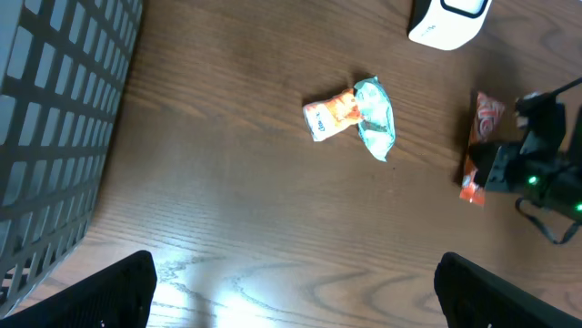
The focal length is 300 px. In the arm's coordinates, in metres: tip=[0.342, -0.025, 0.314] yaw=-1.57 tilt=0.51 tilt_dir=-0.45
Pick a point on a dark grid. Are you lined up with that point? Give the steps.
Dark grid: pixel (51, 162)
Spot straight below the gripper: (235, 188)
Gap right in the picture ≈ -0.140 m
Gap up in the picture ≈ 0.033 m
Picture right, in the arm's axes = (cos(yaw), sin(yaw)) = (cos(-1.57), sin(-1.57)) = (0.001, -1.000)
Picture up, in the arm's axes = (-sin(yaw), cos(yaw)) = (1.000, 0.001)
Move = gap right · picture right + gap up · picture up = -0.140 · (0.001, -1.000) + 0.033 · (1.000, 0.001) = (0.033, 0.140) m
New position = tip + move = (0.342, -0.025) + (0.033, 0.140) = (0.375, 0.115) m
Length of the move = √(0.033² + 0.140²) = 0.144 m
Lined up (within 0.02 m)? 0.144 ≥ 0.02, so no
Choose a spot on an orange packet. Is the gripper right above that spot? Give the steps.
Orange packet: pixel (332, 114)
Spot straight below the gripper: (235, 188)
Gap right in the picture ≈ 0.124 m
Gap up in the picture ≈ 0.102 m
Picture right, in the arm's axes = (cos(yaw), sin(yaw)) = (cos(-1.57), sin(-1.57)) = (0.001, -1.000)
Picture up, in the arm's axes = (-sin(yaw), cos(yaw)) = (1.000, 0.001)
Move = gap right · picture right + gap up · picture up = 0.124 · (0.001, -1.000) + 0.102 · (1.000, 0.001) = (0.102, -0.124) m
New position = tip + move = (0.342, -0.025) + (0.102, -0.124) = (0.444, -0.149) m
Length of the move = √(0.102² + (-0.124)²) = 0.161 m
Lined up (within 0.02 m)? 0.161 ≥ 0.02, so no
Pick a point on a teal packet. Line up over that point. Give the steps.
Teal packet: pixel (376, 126)
Spot straight below the gripper: (235, 188)
Gap right in the picture ≈ 0.190 m
Gap up in the picture ≈ 0.089 m
Picture right, in the arm's axes = (cos(yaw), sin(yaw)) = (cos(-1.57), sin(-1.57)) = (0.001, -1.000)
Picture up, in the arm's axes = (-sin(yaw), cos(yaw)) = (1.000, 0.001)
Move = gap right · picture right + gap up · picture up = 0.190 · (0.001, -1.000) + 0.089 · (1.000, 0.001) = (0.089, -0.190) m
New position = tip + move = (0.342, -0.025) + (0.089, -0.190) = (0.431, -0.215) m
Length of the move = √(0.089² + (-0.190)²) = 0.210 m
Lined up before moving (within 0.02 m)? 0.210 ≥ 0.02, so no
